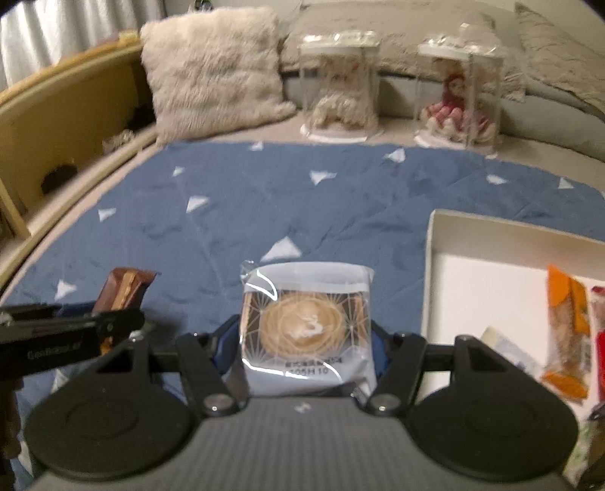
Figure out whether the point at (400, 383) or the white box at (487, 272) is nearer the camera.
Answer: the point at (400, 383)
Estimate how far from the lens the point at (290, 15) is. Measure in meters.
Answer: 0.772m
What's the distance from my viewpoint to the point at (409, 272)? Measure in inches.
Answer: 10.2in
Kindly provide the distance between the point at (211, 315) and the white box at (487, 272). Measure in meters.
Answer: 0.276m
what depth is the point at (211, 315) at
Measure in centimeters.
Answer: 25.2cm
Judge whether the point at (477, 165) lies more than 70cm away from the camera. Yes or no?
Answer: no
